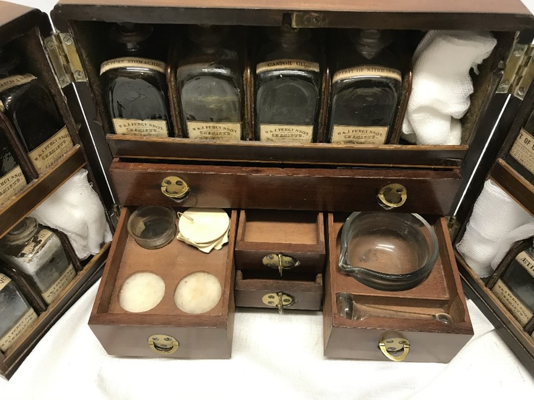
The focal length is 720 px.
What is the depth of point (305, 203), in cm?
52.9
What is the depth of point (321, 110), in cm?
48.8
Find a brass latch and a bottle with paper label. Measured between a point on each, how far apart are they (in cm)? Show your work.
Brass latch: at (280, 262), depth ~ 51.7 cm
Bottle with paper label: at (288, 88), depth ~ 47.6 cm
Offset in the image plane ~ 11.9 cm
Depth offset = 51.7 - 47.6 = 4.1 cm
Total distance = sqrt(offset in the image plane**2 + depth offset**2) = sqrt(11.9**2 + 4.1**2) = 12.6 cm
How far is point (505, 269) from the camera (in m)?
0.525
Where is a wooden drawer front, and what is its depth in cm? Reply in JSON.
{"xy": [284, 186], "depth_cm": 51.5}
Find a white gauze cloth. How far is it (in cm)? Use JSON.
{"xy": [442, 84], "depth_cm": 47.4}
